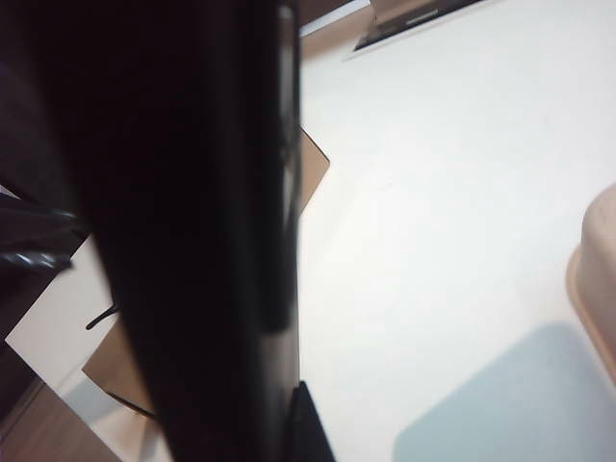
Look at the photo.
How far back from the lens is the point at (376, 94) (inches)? 20.1 in
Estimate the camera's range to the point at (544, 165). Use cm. 29.4 cm
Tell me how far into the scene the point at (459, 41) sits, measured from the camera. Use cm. 46.8 cm
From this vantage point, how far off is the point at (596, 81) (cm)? 31.1 cm
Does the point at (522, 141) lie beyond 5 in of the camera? yep
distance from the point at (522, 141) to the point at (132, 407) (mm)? 361 mm
